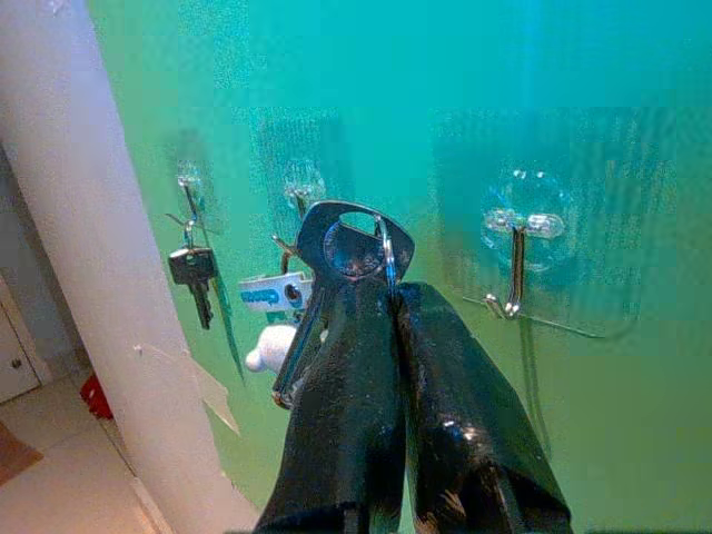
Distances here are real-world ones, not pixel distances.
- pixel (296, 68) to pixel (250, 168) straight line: 5.7 centimeters.
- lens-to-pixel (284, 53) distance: 16.0 centimeters.
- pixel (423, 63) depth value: 12.2 centimeters.
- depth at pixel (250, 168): 20.1 centimeters.
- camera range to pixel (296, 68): 15.8 centimeters.
